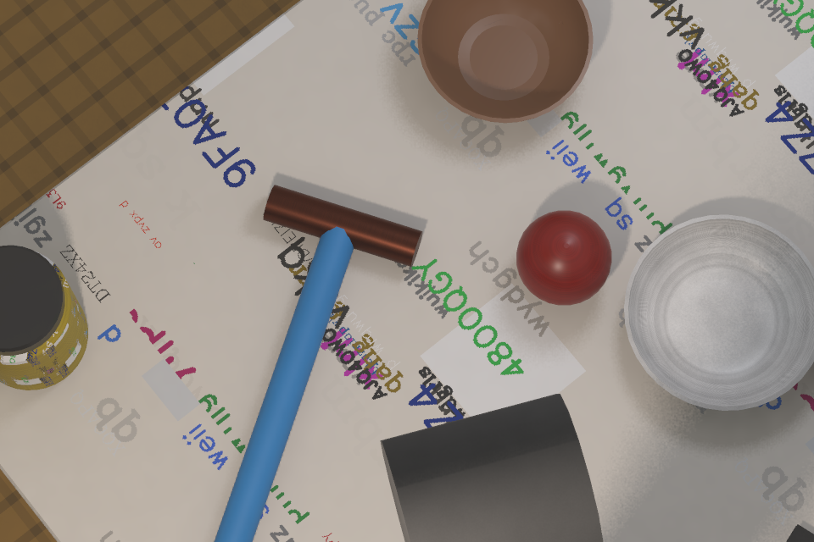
**Question:** Check whether the distance from the camera to the bowl @ (505, 54) exceeds 4.5 m. (Y/N)
**Answer:** N

**Question:** Estimate depth: the hammer @ (304, 335). Measure in metres. No need to be exact.
**Answer:** roughly 1.8 m

**Question:** Would the ball @ (564, 257) be more than 0.8 m from the camera in this shot? (Y/N)
**Answer:** Y

**Question:** Distance of pixel (33, 255) from the lens, in metres? No need to be exact.
**Answer:** roughly 1.7 m

